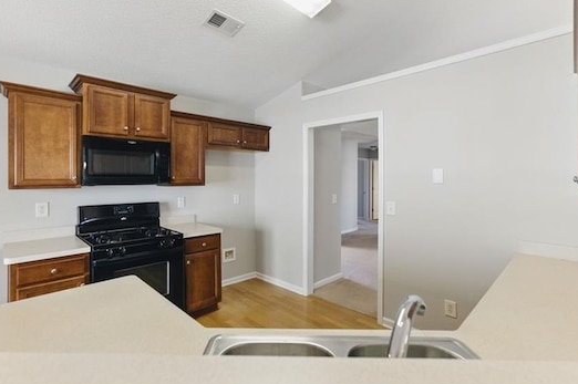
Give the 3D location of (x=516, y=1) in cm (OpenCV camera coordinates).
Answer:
(173, -146, 225)

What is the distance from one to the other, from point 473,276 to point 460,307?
0.29m

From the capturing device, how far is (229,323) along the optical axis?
2.90 meters

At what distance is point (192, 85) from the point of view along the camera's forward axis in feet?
10.4

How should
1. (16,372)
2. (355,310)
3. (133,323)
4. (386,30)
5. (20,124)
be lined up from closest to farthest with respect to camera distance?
(16,372), (133,323), (20,124), (386,30), (355,310)

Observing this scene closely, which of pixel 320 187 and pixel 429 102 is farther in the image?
pixel 320 187

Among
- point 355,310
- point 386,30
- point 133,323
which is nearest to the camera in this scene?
point 133,323

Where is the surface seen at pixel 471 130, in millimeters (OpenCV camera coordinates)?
(1450, -504, 2401)

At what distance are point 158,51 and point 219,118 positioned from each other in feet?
3.42

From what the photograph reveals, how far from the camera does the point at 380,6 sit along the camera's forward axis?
2.33 m

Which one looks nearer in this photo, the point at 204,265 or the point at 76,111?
the point at 76,111

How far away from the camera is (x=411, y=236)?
2.76m

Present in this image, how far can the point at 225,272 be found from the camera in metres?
3.90

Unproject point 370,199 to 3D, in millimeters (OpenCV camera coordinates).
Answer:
(2538, 216, 9432)

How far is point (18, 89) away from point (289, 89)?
265 centimetres

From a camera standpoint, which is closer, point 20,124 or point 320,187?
point 20,124

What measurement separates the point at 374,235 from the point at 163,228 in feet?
17.6

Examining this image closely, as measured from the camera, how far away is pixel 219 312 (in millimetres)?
3131

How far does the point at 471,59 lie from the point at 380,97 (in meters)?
0.77

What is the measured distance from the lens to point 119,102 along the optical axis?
8.12 feet

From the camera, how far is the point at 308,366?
0.57 m

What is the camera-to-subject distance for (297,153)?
364cm

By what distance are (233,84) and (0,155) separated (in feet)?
7.27
